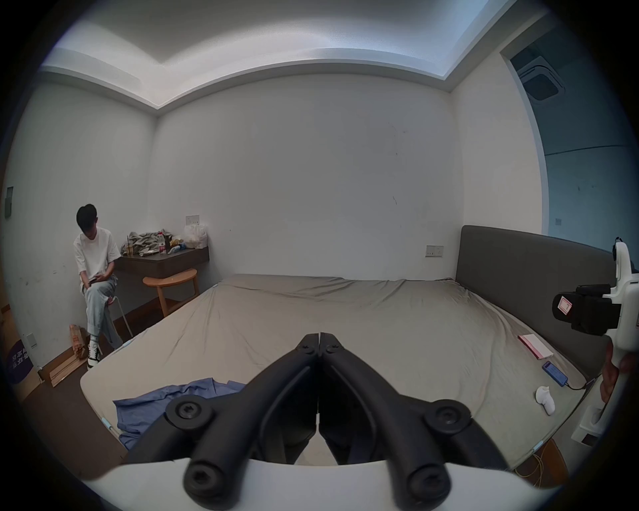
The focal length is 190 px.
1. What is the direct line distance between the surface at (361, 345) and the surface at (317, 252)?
About 0.90 m
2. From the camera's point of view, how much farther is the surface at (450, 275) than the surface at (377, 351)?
About 0.79 m
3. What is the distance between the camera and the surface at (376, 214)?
About 1.39 m
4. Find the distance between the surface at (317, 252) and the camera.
About 1.48 m
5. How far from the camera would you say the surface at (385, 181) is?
About 1.34 m
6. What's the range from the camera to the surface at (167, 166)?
About 1.43 m
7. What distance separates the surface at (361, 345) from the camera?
About 0.69 m
